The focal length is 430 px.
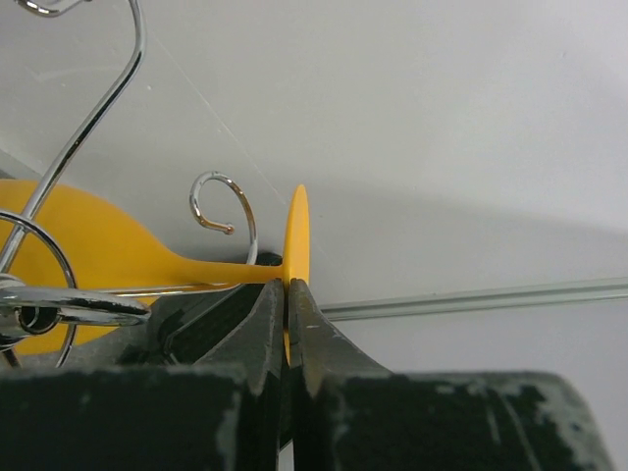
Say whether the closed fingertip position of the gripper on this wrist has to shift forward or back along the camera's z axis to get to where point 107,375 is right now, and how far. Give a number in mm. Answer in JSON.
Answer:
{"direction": "back", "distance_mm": 116}

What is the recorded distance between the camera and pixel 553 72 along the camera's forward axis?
363mm

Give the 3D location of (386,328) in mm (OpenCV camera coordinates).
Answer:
(137, 177, 816)

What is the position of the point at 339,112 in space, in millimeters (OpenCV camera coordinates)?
(23, -117, 404)

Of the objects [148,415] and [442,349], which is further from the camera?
[442,349]

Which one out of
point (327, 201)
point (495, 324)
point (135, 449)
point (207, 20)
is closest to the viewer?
point (135, 449)

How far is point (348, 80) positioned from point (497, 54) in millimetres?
121

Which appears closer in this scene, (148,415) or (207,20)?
(148,415)

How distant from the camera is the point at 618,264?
65.5 cm

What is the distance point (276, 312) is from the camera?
0.11 metres

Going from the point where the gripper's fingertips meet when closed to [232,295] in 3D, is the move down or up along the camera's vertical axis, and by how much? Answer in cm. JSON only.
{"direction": "down", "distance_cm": 6.5}

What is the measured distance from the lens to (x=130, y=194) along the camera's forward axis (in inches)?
20.45

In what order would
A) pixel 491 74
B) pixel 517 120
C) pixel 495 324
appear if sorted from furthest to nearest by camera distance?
pixel 495 324
pixel 517 120
pixel 491 74

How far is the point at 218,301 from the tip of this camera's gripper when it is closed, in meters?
0.45

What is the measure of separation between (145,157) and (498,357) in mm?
636

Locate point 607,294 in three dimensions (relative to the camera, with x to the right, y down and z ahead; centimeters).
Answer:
(47.6, 9.6, 70.3)

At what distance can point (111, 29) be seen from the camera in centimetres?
32.5

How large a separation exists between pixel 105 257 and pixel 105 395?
0.14 meters

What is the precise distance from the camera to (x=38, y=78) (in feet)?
1.20

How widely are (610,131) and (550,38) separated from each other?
5.66 inches

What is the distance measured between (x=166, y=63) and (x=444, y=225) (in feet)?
1.29

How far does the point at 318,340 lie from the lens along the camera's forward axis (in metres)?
0.09

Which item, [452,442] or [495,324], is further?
[495,324]

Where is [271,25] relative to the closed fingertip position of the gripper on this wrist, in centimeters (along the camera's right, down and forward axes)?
(-2.4, -18.1, 17.5)

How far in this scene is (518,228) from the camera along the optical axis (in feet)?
1.89

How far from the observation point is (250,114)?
40.5 cm

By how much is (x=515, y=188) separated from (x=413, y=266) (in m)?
0.22
